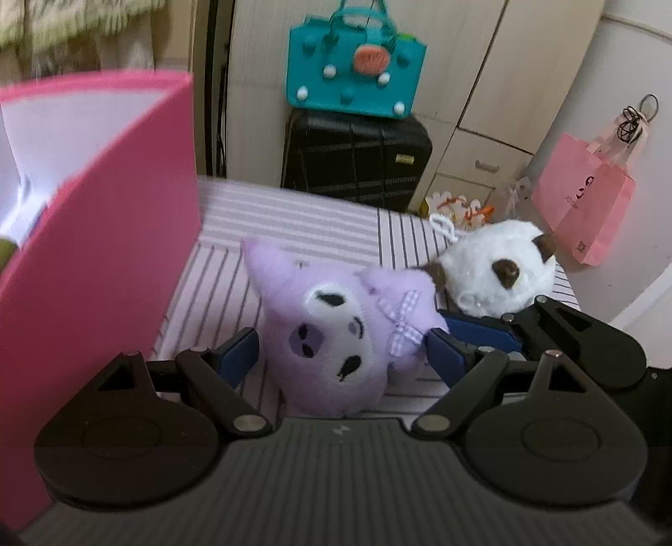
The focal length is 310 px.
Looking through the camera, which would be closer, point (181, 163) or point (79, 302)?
point (79, 302)

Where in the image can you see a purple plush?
(336,319)

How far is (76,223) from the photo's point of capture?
0.225 ft

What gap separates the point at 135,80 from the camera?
0.121 meters

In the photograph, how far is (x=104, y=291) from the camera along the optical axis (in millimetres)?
91

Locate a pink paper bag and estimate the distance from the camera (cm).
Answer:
(584,202), 61.7 cm

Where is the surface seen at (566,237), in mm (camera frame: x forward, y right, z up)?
(673, 604, 56)

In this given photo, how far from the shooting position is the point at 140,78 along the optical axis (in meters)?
0.121

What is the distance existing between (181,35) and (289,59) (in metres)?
0.495

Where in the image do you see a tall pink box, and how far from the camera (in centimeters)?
[105,235], 8.7 centimeters

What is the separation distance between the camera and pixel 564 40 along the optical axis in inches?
22.92

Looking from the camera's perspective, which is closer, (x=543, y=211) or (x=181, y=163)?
(x=181, y=163)

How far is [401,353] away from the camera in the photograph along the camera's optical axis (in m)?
0.143

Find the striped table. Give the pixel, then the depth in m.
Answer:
[294, 223], 0.230 m

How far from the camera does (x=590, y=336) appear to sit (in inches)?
4.73

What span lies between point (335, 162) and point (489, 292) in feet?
1.975

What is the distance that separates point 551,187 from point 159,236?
3.121 feet

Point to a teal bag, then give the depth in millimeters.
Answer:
(357, 72), 594 millimeters

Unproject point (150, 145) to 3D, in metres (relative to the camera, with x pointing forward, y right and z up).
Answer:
(0.106, -0.077, 0.047)

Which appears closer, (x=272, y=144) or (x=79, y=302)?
(x=79, y=302)

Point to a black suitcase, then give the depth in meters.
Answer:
[357,160], 0.710 meters

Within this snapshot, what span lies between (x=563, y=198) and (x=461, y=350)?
33.35 inches

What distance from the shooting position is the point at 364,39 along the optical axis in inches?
20.96
